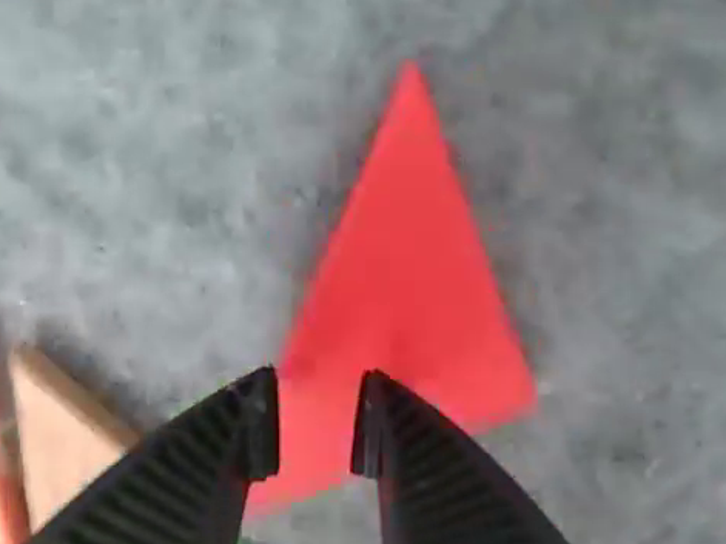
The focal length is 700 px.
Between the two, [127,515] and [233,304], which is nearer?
[127,515]

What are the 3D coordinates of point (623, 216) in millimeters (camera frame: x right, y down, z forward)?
(49, -10, 137)

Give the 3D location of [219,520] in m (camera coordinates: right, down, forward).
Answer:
(-0.020, 0.034, 0.095)

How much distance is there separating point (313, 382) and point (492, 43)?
72 mm

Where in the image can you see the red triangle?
(410,282)

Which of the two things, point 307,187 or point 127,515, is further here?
point 307,187

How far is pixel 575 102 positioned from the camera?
13.0 centimetres

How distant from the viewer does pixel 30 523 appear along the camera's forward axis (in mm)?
143

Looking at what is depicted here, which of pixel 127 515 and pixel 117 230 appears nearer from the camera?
pixel 127 515

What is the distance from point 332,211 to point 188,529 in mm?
65

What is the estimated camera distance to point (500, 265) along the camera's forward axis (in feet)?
0.450

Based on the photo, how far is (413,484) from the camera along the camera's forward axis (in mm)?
98

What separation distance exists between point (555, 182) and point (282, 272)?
0.054 m

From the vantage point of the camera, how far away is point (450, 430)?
110mm

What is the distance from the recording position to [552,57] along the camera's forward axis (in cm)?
12.7

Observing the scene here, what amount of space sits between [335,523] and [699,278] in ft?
0.292

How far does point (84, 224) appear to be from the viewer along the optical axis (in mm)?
130

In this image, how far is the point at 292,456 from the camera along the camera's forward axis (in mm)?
146
